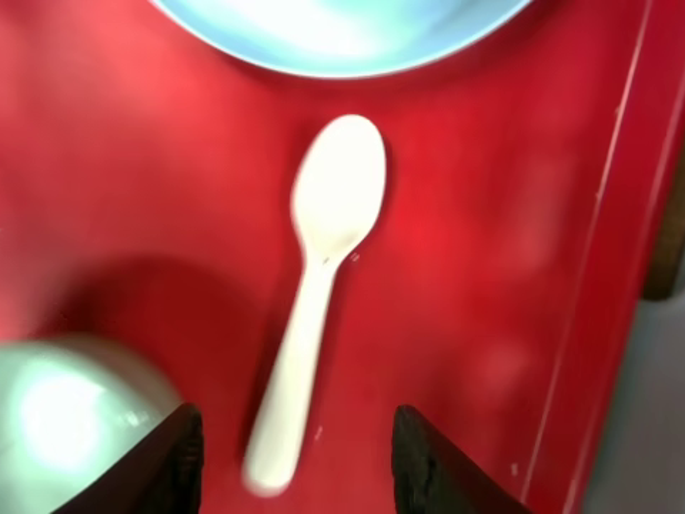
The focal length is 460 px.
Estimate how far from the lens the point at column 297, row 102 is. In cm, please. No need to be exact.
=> approximately 18 cm
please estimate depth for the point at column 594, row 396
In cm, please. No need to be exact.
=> approximately 20 cm
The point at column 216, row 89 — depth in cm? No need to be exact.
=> approximately 18 cm
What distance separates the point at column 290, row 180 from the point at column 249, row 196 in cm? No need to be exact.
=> approximately 2 cm
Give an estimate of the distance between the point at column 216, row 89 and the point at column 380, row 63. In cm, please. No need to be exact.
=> approximately 6 cm
